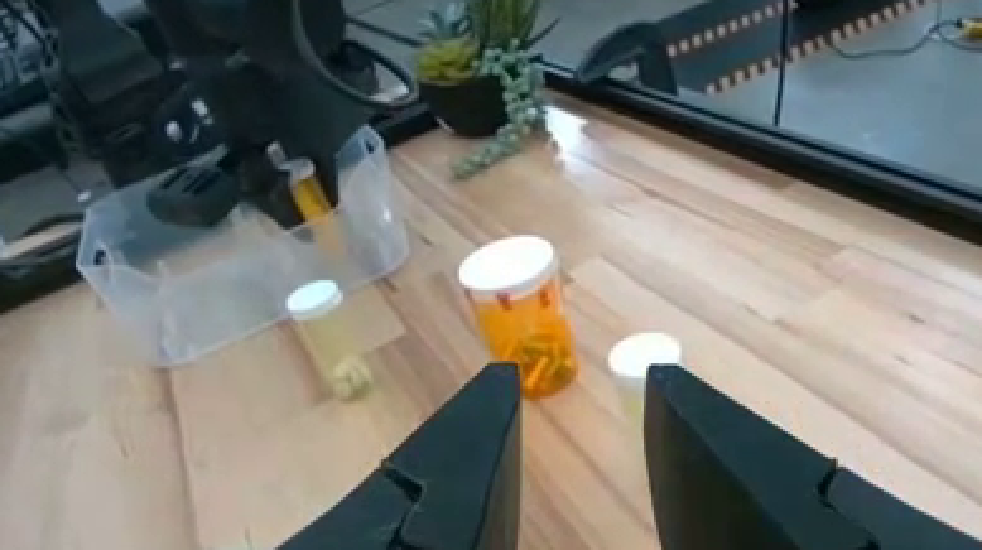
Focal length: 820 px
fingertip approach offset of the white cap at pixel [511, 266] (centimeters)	26
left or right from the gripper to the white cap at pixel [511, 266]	left
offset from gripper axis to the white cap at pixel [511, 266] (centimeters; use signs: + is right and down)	(-1, 8)
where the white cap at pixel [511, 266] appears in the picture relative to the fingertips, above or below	above
